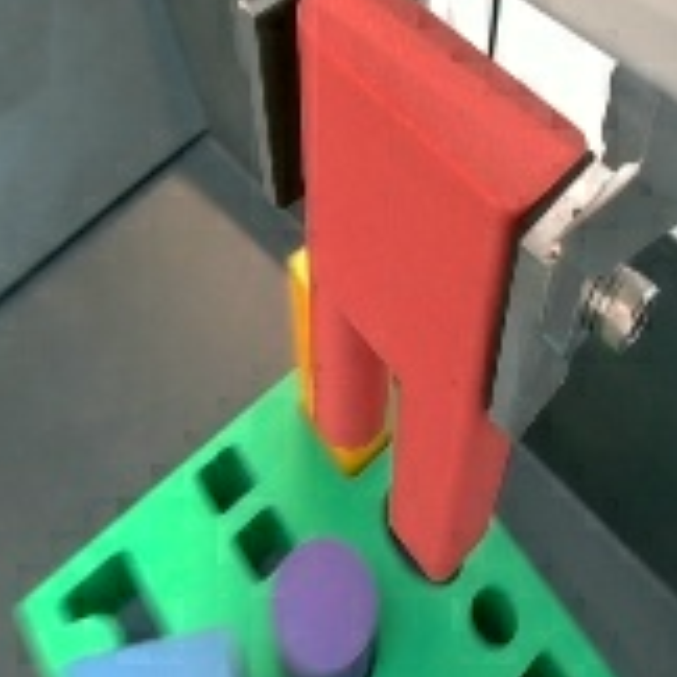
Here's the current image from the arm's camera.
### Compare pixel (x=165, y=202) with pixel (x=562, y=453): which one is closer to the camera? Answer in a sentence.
Looking at pixel (x=165, y=202) and pixel (x=562, y=453), the camera sits closer to pixel (x=562, y=453).

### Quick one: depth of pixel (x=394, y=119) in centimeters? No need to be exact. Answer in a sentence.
Pixel (x=394, y=119) appears at a camera distance of 12 cm.

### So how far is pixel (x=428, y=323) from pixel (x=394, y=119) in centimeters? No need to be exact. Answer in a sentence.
The vector from pixel (x=428, y=323) to pixel (x=394, y=119) has a length of 3 cm.

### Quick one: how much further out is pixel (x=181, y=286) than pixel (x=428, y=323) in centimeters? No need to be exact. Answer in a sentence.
Pixel (x=181, y=286) sits deeper in the scene than pixel (x=428, y=323), by 38 cm.

